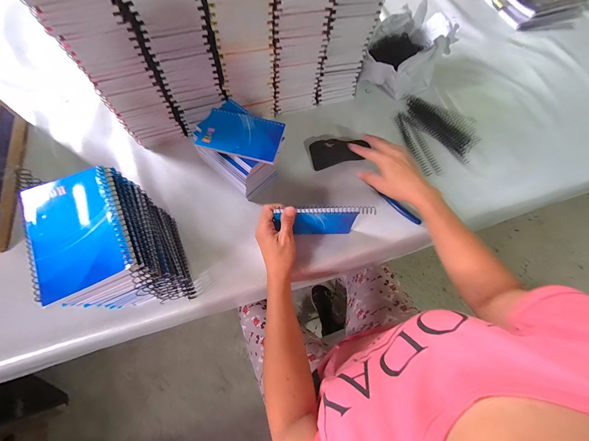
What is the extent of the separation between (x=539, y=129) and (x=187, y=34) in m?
0.723

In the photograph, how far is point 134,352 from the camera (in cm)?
106.2

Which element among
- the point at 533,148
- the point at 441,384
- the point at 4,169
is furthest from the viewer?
the point at 533,148

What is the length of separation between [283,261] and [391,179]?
21.5cm

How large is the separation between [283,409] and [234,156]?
1.190ft

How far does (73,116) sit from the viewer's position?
0.536 meters

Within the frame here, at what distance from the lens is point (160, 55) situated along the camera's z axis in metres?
0.381

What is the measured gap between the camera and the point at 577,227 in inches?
53.00

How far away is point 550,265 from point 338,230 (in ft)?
4.790

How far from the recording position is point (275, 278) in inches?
15.20

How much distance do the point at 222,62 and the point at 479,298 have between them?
53.2cm

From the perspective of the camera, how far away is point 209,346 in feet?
3.493

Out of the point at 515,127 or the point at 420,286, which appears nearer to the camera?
the point at 515,127

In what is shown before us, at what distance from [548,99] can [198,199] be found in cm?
83.4

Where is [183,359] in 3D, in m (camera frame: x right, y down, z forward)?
(-0.457, 0.573, 1.051)

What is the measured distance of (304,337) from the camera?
1.828ft

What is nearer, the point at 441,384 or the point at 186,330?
the point at 441,384

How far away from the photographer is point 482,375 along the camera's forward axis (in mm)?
208

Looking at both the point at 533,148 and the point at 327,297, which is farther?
the point at 327,297

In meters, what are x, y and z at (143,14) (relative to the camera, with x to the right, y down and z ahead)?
(-0.196, -0.267, 0.331)

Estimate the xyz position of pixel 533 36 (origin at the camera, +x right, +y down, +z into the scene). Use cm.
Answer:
(61.9, -47.5, 66.1)

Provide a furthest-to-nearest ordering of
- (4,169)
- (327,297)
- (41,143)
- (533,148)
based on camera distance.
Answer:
(327,297) > (533,148) > (41,143) > (4,169)

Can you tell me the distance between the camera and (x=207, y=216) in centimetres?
46.5
